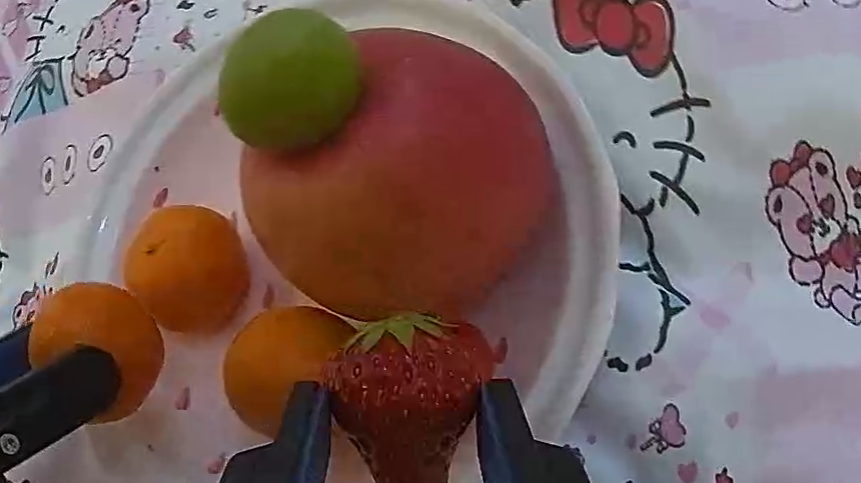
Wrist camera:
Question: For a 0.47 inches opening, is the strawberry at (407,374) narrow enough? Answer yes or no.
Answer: No

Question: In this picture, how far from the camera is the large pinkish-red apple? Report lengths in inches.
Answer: 5.3 inches from the camera.

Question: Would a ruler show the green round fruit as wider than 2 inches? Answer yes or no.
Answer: No

